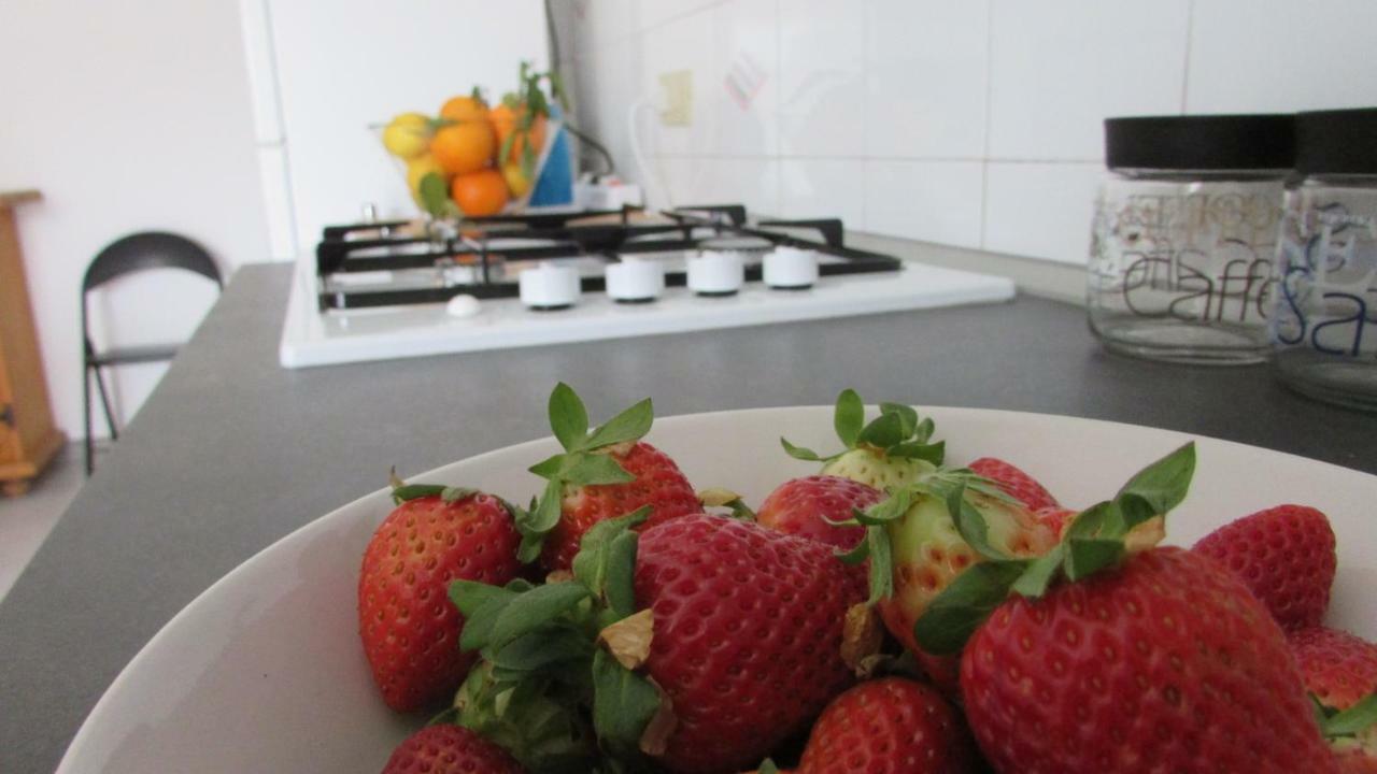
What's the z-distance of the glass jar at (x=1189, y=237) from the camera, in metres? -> Maybe 0.786 m.
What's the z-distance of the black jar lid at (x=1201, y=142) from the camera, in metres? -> Maybe 0.721 m.
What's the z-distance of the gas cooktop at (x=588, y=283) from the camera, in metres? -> Maybe 1.024 m.
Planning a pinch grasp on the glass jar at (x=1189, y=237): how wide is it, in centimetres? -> Roughly 10.3 cm.
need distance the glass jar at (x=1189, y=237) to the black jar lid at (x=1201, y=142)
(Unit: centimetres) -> Roughly 7.9 cm in a straight line.
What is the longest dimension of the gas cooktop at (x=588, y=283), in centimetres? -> Somewhere around 51.2 cm.
